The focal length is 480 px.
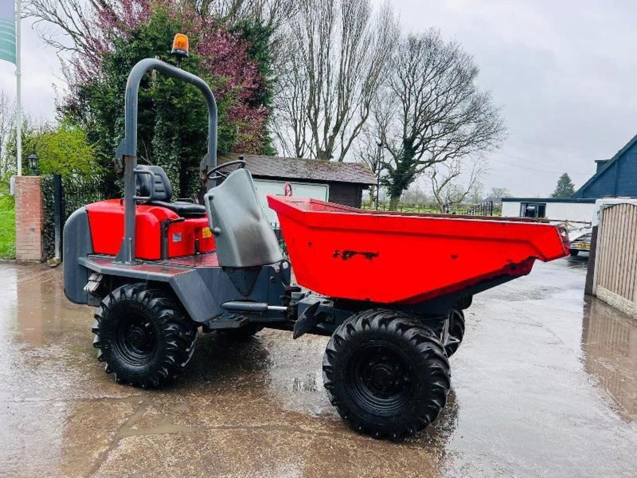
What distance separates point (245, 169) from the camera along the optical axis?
4090 millimetres

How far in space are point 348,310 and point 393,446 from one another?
36.4 inches

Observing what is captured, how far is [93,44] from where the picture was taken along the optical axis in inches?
624

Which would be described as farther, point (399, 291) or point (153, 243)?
point (153, 243)

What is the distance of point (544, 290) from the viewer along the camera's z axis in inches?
352

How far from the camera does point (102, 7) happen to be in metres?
15.5

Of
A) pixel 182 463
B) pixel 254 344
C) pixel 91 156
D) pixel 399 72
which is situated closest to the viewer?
pixel 182 463

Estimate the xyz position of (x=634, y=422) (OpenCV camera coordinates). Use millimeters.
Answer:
(2300, 1333, 3510)

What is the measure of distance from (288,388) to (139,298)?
1353mm

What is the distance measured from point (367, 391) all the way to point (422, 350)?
502 mm

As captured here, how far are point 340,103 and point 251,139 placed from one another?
8.92 m

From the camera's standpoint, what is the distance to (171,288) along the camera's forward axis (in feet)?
12.1

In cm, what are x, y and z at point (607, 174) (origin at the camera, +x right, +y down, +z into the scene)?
(1427, -318, 2380)

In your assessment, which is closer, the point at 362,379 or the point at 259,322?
the point at 362,379

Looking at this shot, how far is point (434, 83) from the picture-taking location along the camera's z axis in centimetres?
2603

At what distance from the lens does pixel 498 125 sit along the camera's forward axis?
2633 centimetres

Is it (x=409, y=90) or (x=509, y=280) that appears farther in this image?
(x=409, y=90)

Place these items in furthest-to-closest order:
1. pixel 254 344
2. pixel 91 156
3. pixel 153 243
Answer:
pixel 91 156 > pixel 254 344 > pixel 153 243

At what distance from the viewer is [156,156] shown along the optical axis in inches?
452

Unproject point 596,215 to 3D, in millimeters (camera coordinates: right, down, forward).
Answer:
(4768, -395, 8273)

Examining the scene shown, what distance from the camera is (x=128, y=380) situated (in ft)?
12.1

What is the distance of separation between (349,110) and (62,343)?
19.9 m

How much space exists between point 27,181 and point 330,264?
8.25 metres
